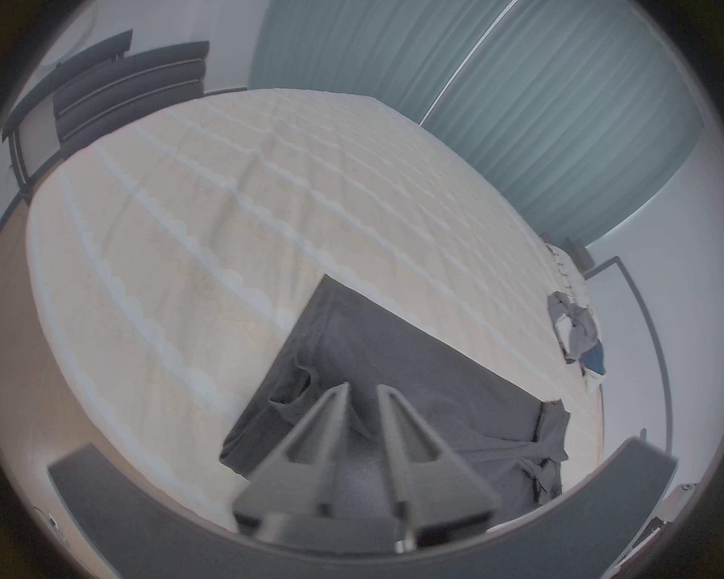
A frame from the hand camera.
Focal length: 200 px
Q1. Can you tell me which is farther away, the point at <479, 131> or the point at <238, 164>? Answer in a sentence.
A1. In this photo, of the point at <479, 131> and the point at <238, 164>, the more distant one is the point at <479, 131>.

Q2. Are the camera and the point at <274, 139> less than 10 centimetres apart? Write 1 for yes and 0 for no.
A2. 0

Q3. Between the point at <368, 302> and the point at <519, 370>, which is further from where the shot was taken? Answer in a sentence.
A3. Of the point at <519, 370> and the point at <368, 302>, the one with the larger depth is the point at <519, 370>.

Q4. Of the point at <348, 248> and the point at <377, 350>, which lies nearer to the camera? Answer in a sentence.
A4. Looking at the point at <348, 248> and the point at <377, 350>, what sits nearer the lens is the point at <377, 350>.

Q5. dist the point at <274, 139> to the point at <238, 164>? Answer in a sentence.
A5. As the crow flies, the point at <274, 139> to the point at <238, 164> is 10.5 centimetres.

